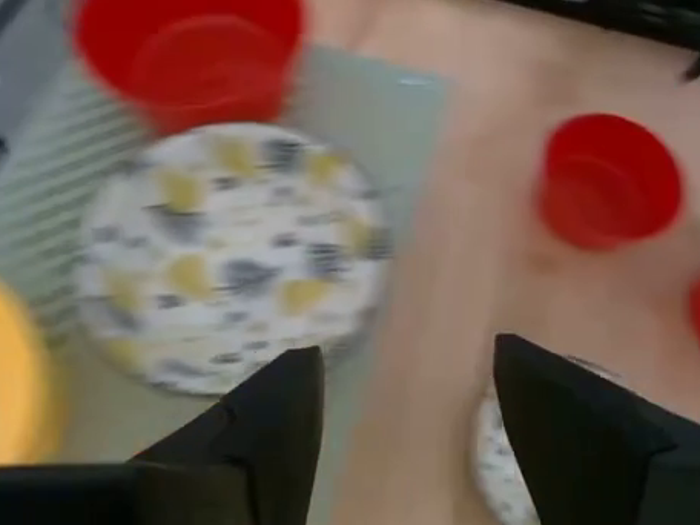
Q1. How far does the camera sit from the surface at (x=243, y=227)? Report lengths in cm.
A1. 24.0cm

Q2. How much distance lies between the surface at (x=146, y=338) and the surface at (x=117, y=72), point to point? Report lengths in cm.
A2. 15.1cm

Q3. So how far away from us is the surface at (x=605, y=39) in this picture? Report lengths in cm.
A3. 50.8cm

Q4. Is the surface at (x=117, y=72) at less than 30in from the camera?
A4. Yes

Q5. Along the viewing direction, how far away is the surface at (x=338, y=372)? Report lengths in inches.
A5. 9.2in

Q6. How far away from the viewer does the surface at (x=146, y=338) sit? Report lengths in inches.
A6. 8.3in

